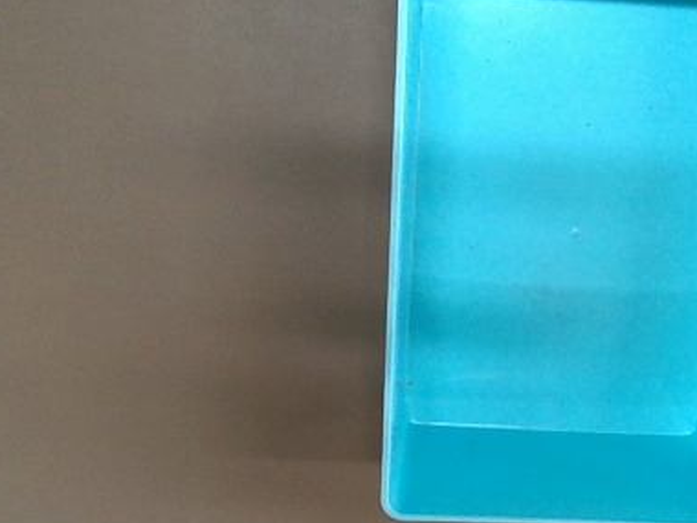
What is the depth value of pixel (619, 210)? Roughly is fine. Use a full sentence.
The image puts pixel (619, 210) at a depth of 46 cm.

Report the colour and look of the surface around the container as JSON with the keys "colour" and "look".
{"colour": "brown", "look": "plain"}

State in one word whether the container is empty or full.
Empty

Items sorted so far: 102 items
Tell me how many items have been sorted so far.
102 items

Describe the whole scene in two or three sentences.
A bright blue, shallow container with a pale rim and rounded corner sits on the right, running out of the frame. The rest of the view is a plain brown surface with soft, blurry shadows beside the container.

